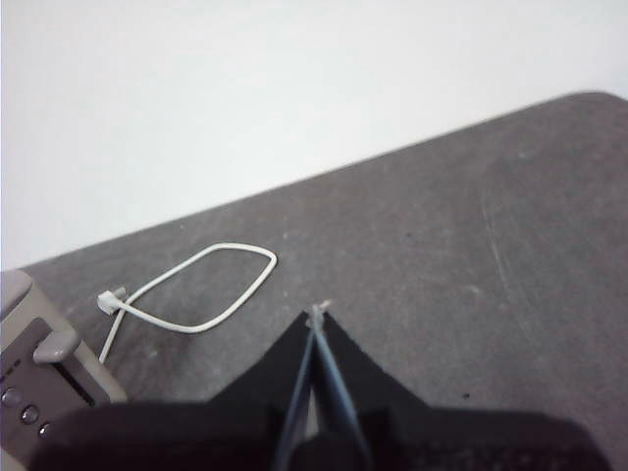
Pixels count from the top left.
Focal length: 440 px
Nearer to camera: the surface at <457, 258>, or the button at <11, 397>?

button at <11, 397>

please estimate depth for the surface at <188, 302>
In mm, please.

588

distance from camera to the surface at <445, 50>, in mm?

713

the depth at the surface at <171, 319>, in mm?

567

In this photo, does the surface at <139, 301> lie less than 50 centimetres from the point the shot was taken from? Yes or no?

no

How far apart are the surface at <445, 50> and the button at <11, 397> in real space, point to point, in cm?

71.0

